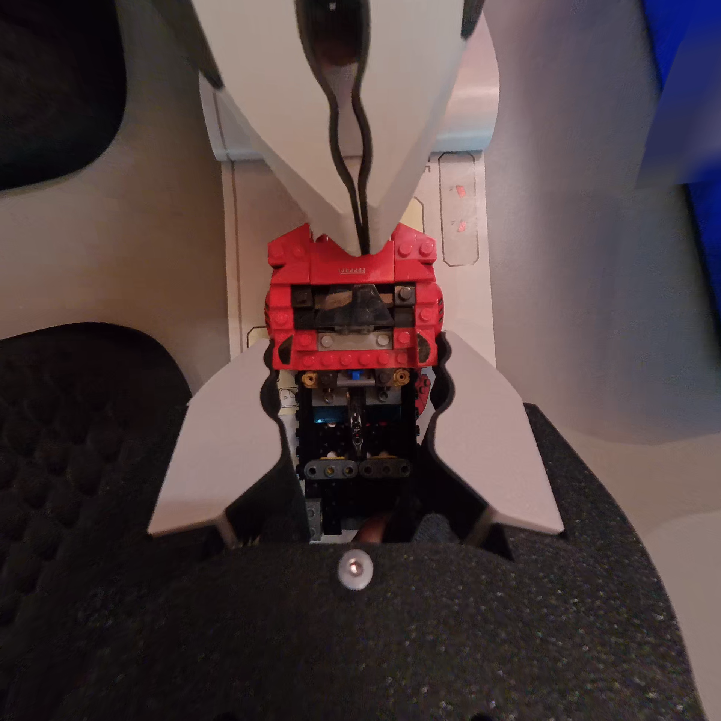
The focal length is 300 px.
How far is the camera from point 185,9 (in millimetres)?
65

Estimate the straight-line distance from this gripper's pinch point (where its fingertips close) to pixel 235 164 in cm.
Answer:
10.6

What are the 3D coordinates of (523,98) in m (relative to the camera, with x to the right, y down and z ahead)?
(0.080, -0.129, 0.149)

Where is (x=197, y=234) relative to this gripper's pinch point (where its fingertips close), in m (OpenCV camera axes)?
(-0.079, -0.052, 0.006)

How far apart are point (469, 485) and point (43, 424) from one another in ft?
0.56

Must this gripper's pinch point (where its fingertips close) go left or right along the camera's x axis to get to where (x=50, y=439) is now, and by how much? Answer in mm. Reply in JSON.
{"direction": "left", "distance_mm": 132}

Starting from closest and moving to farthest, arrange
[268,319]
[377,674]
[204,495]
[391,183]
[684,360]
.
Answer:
[377,674] < [204,495] < [391,183] < [268,319] < [684,360]

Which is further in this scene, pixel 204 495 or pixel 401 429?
pixel 401 429

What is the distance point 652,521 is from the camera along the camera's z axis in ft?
0.47

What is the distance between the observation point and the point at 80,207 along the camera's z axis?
15.0 centimetres

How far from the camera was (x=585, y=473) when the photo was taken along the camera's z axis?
6.9 cm

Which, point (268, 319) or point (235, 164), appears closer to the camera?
point (268, 319)

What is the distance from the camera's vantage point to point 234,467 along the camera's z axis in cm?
7.1

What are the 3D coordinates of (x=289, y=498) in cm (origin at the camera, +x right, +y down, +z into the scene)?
(-1.8, 3.5, 7.7)

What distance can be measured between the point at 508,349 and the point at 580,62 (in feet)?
0.48

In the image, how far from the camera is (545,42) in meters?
0.15

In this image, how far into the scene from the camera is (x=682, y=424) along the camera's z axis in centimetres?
14.4

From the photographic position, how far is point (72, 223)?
15.0cm

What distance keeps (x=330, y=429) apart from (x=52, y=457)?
0.388ft

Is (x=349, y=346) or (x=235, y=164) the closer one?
(x=349, y=346)

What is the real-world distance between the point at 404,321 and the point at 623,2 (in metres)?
0.20

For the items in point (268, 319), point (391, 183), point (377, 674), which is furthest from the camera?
point (268, 319)

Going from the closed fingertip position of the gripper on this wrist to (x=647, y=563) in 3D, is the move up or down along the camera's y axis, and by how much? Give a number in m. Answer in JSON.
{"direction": "down", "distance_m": 0.046}

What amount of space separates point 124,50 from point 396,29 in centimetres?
17.2

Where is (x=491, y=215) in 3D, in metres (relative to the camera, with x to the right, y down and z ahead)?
(0.064, -0.071, 0.148)

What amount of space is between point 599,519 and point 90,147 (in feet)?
0.79

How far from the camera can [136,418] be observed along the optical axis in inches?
5.13
